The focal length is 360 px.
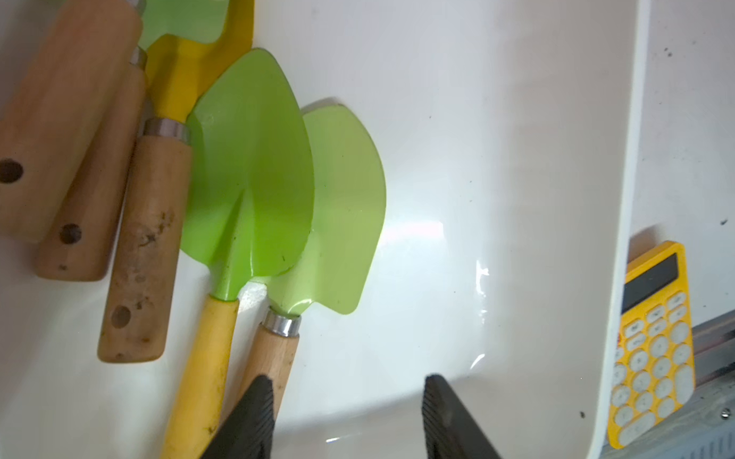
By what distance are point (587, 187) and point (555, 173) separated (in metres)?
0.017

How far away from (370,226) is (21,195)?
0.430 ft

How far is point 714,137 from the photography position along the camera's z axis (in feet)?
0.859

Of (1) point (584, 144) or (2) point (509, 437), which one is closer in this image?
(1) point (584, 144)

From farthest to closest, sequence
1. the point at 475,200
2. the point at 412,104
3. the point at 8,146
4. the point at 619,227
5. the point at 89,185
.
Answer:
the point at 475,200, the point at 412,104, the point at 619,227, the point at 89,185, the point at 8,146

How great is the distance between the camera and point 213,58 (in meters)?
0.146

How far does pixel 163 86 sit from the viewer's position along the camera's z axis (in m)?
0.142

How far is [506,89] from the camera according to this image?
195mm

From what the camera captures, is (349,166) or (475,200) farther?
(475,200)

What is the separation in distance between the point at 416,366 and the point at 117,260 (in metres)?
0.172

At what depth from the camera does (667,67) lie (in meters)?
0.236

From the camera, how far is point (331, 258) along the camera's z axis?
184mm

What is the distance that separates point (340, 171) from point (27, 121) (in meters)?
0.116

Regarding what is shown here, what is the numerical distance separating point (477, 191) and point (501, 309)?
69 millimetres

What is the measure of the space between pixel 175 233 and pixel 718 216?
14.36 inches

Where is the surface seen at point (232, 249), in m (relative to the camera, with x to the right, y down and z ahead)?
(-0.067, 0.009, 0.172)

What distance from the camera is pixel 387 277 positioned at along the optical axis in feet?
0.685

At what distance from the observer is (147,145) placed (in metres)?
0.132

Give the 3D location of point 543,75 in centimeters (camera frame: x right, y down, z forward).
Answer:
(8.7, -7.2, 17.7)

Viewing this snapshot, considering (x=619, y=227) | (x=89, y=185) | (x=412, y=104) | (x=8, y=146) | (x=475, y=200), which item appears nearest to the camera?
(x=8, y=146)

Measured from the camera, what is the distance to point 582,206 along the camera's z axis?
17.1 centimetres

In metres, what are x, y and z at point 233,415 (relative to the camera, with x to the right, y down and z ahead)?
(-0.030, 0.038, 0.081)
